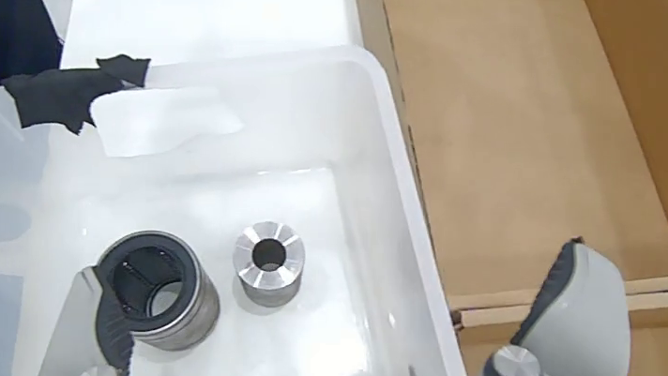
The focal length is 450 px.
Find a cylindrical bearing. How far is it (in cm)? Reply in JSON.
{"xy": [267, 256], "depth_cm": 24.4}
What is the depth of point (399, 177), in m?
0.204
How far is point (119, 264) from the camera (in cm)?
21.6
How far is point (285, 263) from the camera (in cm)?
23.5
